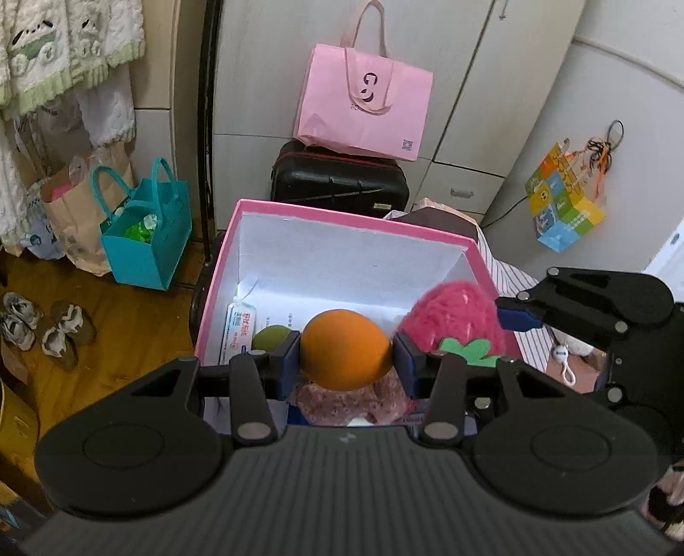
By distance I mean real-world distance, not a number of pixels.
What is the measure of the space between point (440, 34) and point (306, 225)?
795 mm

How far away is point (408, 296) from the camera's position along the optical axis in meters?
0.316

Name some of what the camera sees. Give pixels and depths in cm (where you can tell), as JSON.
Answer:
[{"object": "pink box", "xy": [350, 218], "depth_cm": 24.3}, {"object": "white packet", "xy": [240, 327], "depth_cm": 22.5}, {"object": "orange ball", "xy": [345, 350], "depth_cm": 12.1}, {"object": "green ball", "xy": [270, 337]}, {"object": "floral cloth", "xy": [350, 402], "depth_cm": 18.9}]

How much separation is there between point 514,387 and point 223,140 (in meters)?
0.950

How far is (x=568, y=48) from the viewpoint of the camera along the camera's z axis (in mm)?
683

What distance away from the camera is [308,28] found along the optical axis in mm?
636

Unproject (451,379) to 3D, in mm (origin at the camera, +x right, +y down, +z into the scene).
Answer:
(31, 33, 86)

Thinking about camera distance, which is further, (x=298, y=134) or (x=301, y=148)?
(x=301, y=148)

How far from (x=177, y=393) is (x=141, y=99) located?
3.578ft

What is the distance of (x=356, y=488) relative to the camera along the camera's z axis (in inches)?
1.76

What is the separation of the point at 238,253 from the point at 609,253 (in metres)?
0.876

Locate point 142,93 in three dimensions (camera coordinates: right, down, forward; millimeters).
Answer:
(-649, -550, 756)

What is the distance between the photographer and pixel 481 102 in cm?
85.2

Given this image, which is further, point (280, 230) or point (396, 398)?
point (280, 230)

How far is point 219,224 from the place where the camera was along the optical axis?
108.4cm

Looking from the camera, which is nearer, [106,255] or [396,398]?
[396,398]

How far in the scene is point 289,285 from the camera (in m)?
0.294

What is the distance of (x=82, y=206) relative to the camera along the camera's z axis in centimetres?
64.0
